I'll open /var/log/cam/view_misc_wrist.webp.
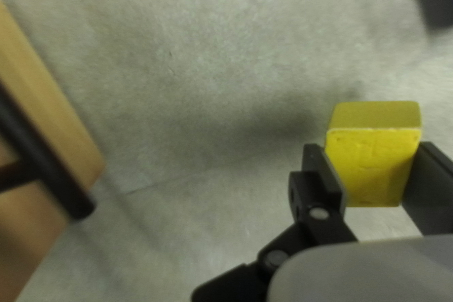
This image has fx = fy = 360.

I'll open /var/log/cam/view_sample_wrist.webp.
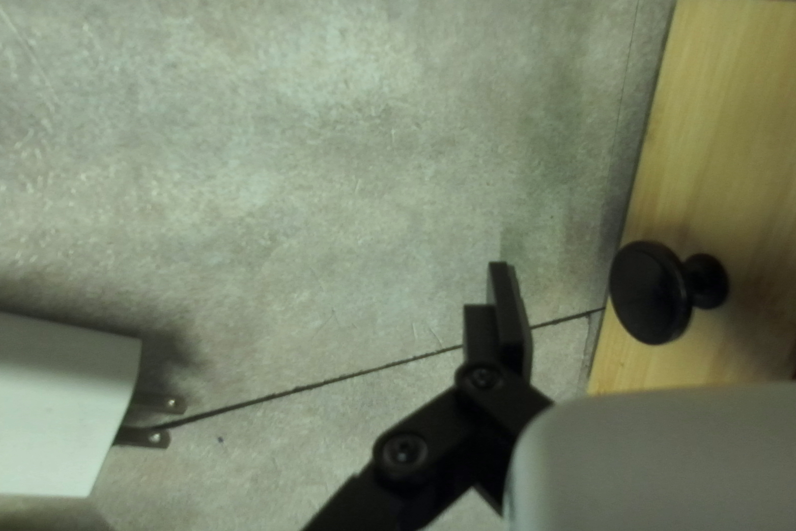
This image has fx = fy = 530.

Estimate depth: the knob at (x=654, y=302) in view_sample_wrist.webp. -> 6.6 inches
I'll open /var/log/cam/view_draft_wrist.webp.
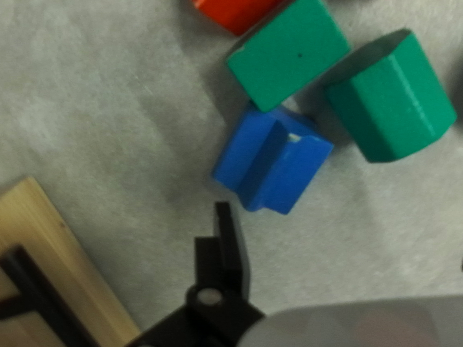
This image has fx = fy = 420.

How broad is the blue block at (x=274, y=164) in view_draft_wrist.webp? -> 1.6 inches
